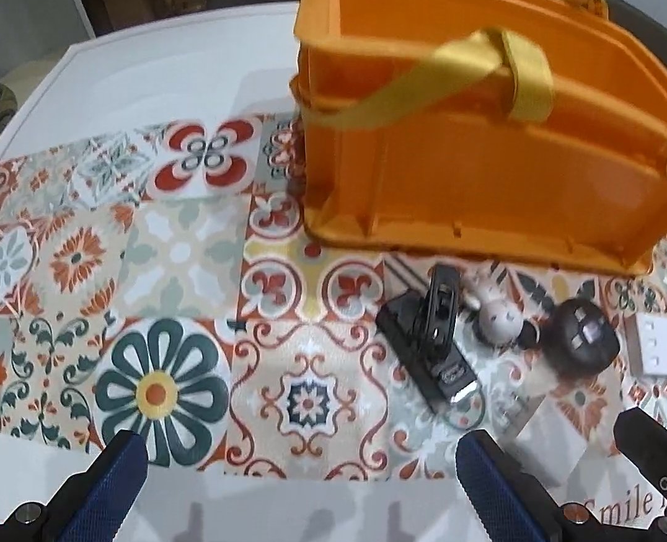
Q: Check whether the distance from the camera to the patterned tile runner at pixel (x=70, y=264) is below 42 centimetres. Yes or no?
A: Yes.
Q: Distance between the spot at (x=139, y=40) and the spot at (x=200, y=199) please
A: Going straight from the spot at (x=139, y=40) to the spot at (x=200, y=199) covers 0.376 metres.
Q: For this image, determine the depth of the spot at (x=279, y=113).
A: Along the camera's viewing axis, the spot at (x=279, y=113) is 0.325 metres out.
